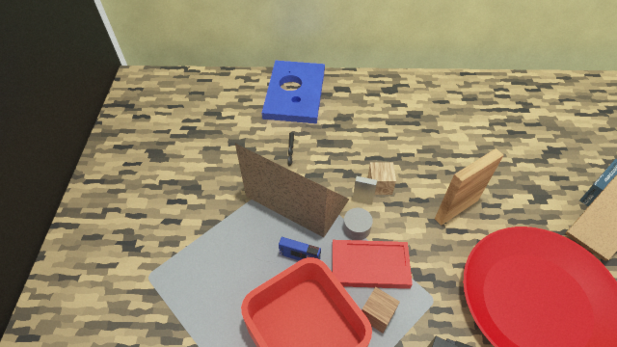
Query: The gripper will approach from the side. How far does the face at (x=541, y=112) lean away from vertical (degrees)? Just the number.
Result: 90
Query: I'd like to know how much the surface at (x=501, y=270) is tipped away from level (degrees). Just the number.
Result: 0
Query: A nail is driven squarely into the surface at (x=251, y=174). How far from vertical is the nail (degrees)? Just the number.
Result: 90
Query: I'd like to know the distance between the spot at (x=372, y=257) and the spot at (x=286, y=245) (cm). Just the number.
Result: 13.0
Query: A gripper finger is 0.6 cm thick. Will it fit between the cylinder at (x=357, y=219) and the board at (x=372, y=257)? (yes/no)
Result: yes
